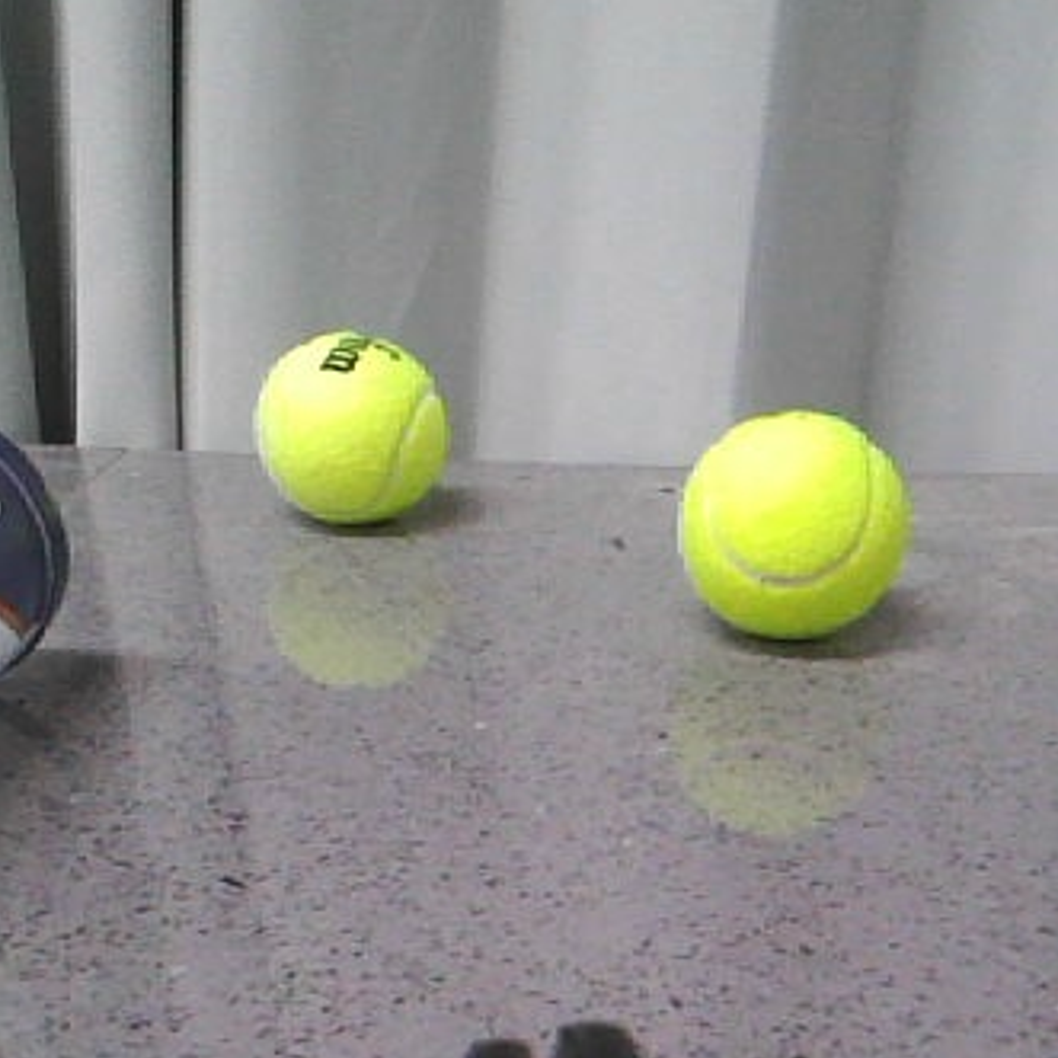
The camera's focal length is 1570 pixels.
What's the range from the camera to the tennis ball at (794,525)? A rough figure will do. About 443 mm
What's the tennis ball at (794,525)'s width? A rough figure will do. About 64 mm
